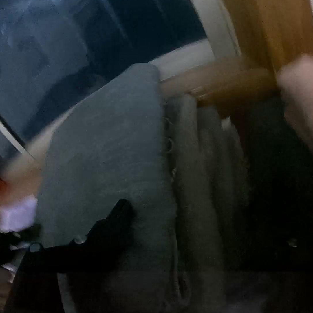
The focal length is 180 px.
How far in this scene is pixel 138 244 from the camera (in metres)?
0.090

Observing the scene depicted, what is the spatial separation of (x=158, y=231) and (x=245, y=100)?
194 mm

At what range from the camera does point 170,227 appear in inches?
3.76

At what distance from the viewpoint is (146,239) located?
9.2cm

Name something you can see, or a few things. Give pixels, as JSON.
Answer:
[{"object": "garment", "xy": [115, 166]}]

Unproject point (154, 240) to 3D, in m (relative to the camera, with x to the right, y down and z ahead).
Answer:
(-0.003, 0.046, 0.091)

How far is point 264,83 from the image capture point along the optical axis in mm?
187

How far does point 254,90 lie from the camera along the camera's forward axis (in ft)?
0.633

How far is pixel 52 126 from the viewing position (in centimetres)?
46.3

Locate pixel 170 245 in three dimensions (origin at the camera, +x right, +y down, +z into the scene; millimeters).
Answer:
(6, 48, 88)

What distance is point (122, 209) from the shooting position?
3.91 inches

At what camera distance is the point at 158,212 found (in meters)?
0.103
